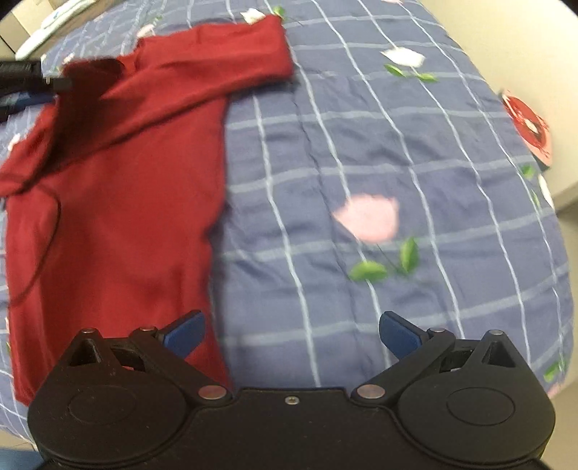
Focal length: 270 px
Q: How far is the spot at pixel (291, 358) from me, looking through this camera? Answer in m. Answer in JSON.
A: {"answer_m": 0.190}
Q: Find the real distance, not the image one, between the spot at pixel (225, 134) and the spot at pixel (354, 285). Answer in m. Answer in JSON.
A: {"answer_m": 0.183}
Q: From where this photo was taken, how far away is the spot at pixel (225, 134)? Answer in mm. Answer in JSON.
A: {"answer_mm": 241}
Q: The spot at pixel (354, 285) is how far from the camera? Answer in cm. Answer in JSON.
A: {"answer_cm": 20.6}
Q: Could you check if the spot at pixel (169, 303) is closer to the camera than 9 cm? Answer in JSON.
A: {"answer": false}
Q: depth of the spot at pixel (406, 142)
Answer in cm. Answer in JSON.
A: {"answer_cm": 22.5}
